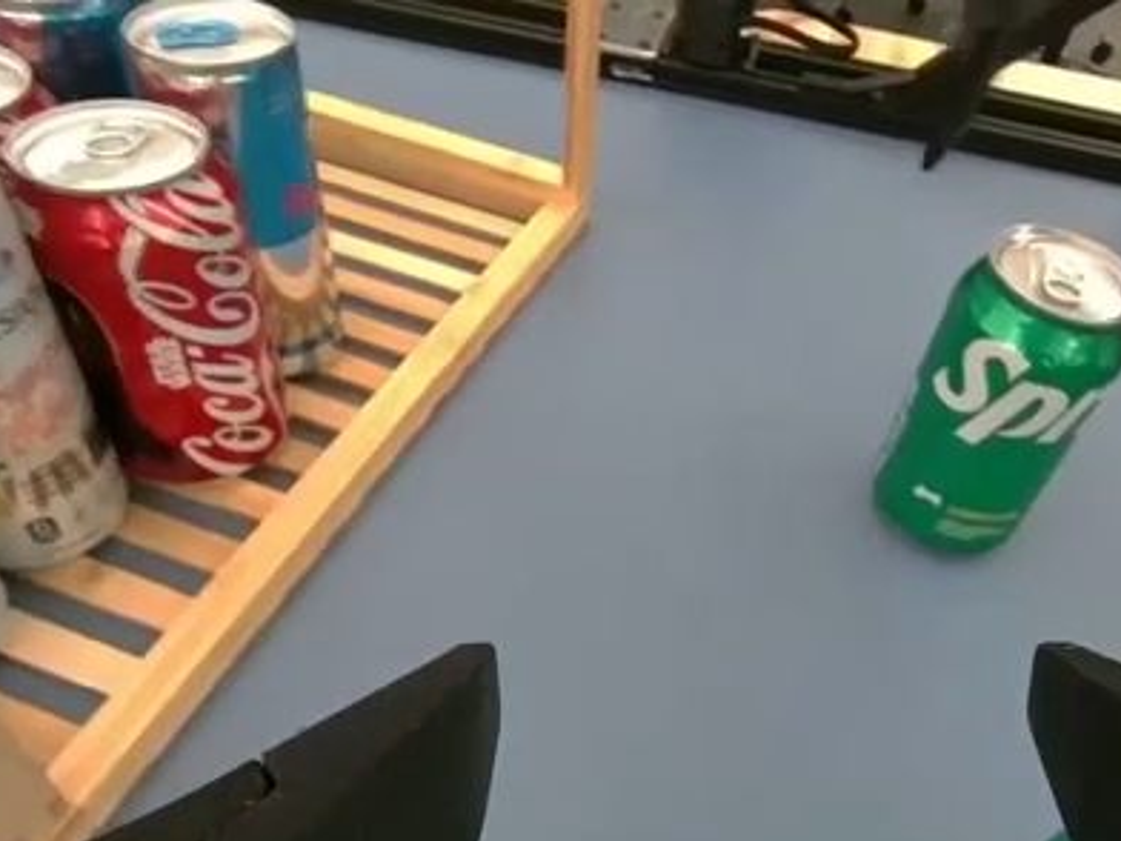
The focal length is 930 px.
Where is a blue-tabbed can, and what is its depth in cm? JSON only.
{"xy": [210, 47], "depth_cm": 30.4}
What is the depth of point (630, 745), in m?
0.314
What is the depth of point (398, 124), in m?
0.500
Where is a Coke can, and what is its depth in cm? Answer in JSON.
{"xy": [130, 190], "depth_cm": 26.7}
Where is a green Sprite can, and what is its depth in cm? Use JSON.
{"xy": [1030, 347], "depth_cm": 31.2}
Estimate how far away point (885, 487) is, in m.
0.392
